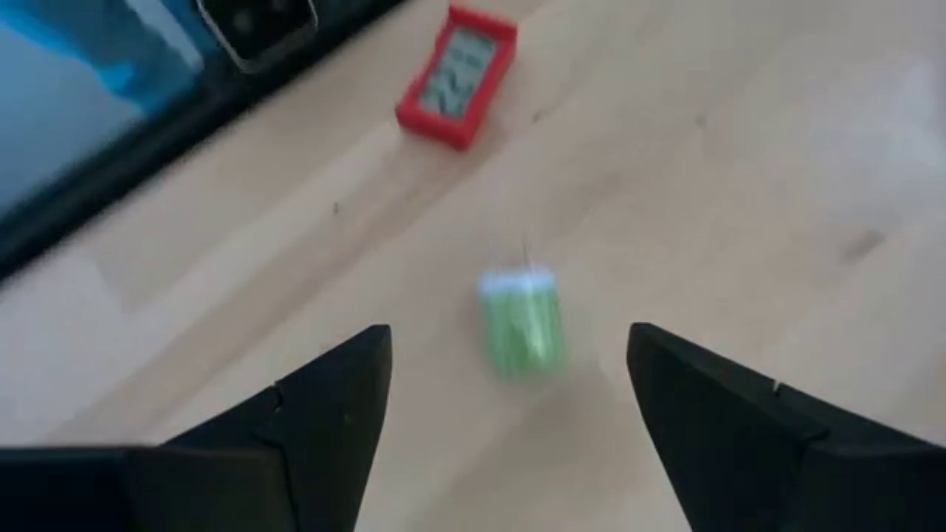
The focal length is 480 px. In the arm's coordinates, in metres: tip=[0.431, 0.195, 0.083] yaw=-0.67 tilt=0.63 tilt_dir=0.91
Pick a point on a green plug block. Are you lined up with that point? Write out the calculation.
Green plug block: at (518, 293)
Going straight down, the gripper lands at: (501, 365)
Error right in the image ≈ 0.006 m
Error up in the image ≈ 0.025 m
Image right, in the arm's axes = (cos(yaw), sin(yaw)) = (cos(-0.67), sin(-0.67)) = (0.784, -0.621)
Image up, in the arm's axes = (-sin(yaw), cos(yaw)) = (0.621, 0.784)
Move = error right × image right + error up × image up = 0.006 × (0.784, -0.621) + 0.025 × (0.621, 0.784) = (0.020, 0.016) m
Goal = tip + move = (0.431, 0.195) + (0.020, 0.016) = (0.451, 0.211) m
Distance to move = √(0.020² + 0.016²) = 0.026 m
Lined up (within 0.02 m)? 0.026 ≥ 0.02, so no
